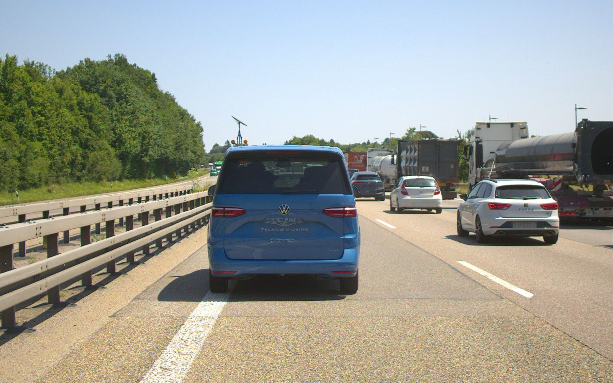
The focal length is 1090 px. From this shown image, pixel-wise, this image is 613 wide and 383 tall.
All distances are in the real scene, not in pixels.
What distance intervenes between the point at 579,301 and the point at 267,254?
3779 mm

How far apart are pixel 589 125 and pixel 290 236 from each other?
20.0 metres

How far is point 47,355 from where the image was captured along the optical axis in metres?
9.18

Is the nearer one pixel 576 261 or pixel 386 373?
pixel 386 373

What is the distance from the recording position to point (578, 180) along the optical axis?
34.1 metres

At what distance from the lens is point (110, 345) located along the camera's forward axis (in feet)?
31.9

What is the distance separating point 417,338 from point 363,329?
71 centimetres

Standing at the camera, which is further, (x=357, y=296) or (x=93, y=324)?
(x=357, y=296)

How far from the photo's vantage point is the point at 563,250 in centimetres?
2190

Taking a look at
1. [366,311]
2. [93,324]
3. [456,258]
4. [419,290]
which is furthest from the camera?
[456,258]

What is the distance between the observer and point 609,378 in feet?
27.0

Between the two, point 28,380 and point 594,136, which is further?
point 594,136

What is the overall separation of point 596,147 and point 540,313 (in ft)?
65.7

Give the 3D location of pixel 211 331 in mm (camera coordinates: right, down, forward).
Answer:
(-894, 1376, 10541)

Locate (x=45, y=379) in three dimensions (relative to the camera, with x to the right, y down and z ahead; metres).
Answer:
(-1.91, 1.41, 8.07)

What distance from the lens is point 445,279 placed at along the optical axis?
1577cm

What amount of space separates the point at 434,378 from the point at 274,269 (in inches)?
186

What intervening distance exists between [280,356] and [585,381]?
2.54 metres

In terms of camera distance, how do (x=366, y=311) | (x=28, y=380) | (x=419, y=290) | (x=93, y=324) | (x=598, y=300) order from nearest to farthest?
(x=28, y=380)
(x=93, y=324)
(x=366, y=311)
(x=598, y=300)
(x=419, y=290)

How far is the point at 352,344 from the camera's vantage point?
985cm

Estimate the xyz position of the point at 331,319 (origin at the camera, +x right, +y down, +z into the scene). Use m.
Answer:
(0.28, 1.37, 11.48)

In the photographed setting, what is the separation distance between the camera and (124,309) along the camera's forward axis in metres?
12.3

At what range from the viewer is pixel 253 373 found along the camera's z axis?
840cm
